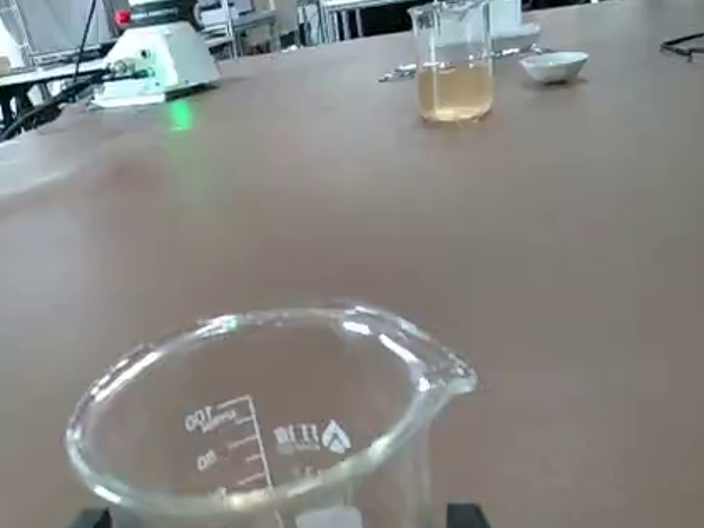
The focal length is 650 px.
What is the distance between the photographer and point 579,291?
273 mm

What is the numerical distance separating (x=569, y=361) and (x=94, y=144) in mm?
701

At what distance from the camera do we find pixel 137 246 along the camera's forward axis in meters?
0.403

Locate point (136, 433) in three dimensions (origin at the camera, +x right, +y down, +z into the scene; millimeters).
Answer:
(-39, 30, 113)

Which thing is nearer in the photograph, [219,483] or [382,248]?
[219,483]

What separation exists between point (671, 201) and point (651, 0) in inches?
50.99

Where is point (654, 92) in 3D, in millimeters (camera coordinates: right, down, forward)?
(275, -156, 609)

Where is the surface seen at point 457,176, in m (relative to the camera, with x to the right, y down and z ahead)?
(0.072, -0.060, 0.451)

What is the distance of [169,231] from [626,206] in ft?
0.905

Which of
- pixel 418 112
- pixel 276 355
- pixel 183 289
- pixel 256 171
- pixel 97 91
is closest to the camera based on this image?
pixel 276 355

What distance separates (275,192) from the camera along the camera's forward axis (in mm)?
475

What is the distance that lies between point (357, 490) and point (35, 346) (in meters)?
0.213

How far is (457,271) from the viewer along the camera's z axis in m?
0.307

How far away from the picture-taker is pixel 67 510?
0.186 m

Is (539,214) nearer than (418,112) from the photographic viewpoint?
Yes

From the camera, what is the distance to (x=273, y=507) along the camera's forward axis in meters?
0.112

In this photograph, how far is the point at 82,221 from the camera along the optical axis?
18.64 inches

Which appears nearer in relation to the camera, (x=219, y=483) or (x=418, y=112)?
(x=219, y=483)

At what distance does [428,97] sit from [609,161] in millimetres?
223

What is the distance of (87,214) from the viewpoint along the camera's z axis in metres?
0.491

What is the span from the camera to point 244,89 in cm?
107.3

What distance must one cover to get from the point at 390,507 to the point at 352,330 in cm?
5.2

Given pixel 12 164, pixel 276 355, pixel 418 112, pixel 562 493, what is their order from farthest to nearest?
pixel 12 164 → pixel 418 112 → pixel 562 493 → pixel 276 355
